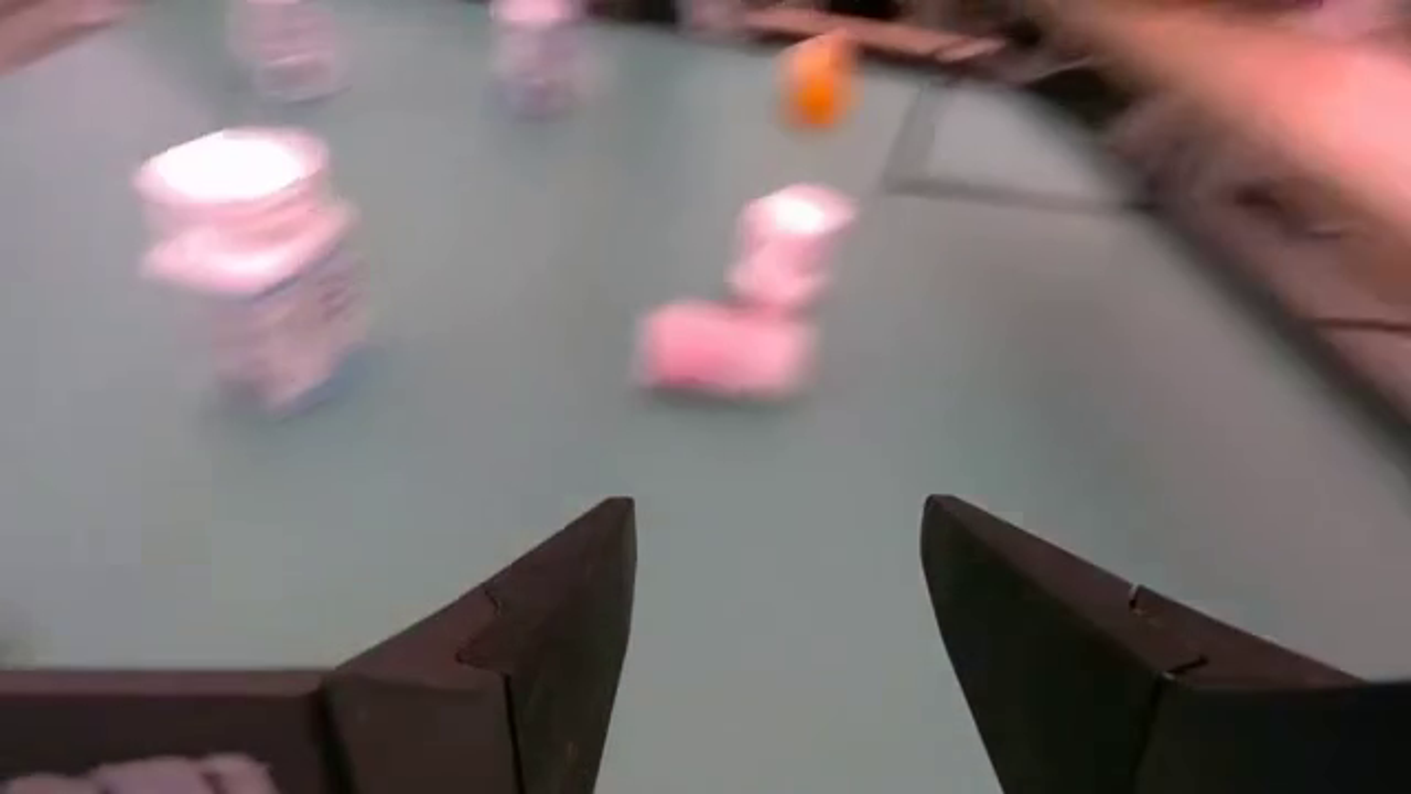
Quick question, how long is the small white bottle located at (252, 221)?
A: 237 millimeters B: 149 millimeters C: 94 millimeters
C
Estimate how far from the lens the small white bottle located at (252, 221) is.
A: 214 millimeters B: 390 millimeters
A
